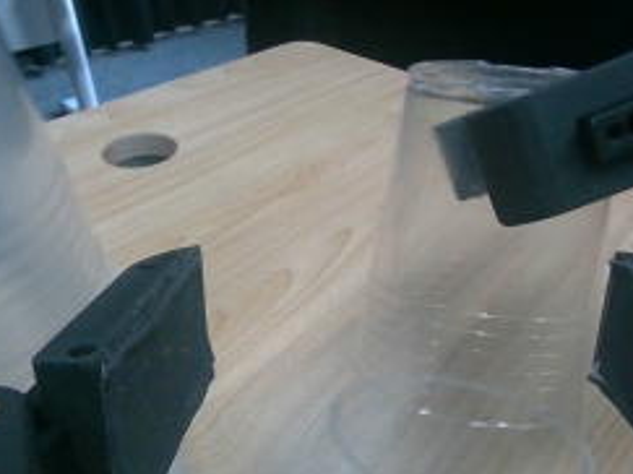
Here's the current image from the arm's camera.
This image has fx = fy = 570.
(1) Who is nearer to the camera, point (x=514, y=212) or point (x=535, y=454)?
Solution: point (x=514, y=212)
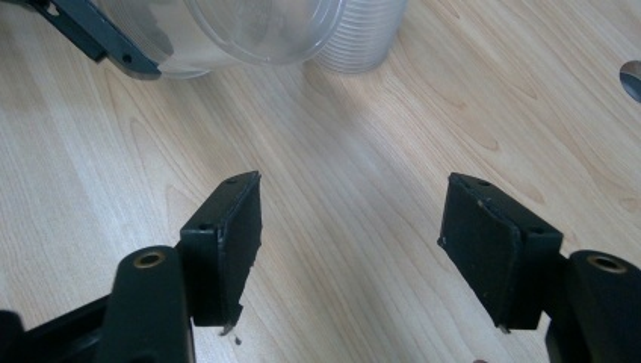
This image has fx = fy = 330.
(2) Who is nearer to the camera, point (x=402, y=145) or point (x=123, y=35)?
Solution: point (x=123, y=35)
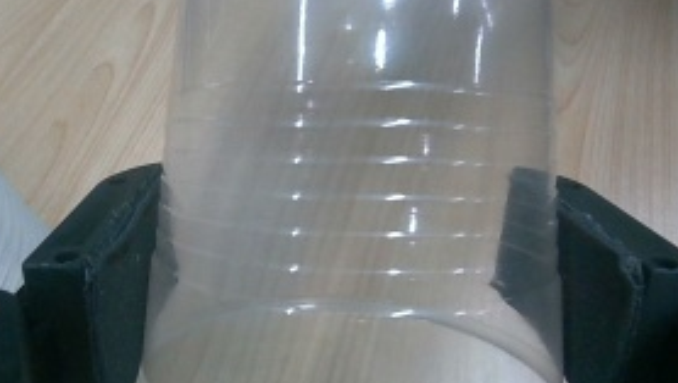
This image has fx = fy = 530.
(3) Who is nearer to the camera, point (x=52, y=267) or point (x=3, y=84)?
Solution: point (x=52, y=267)
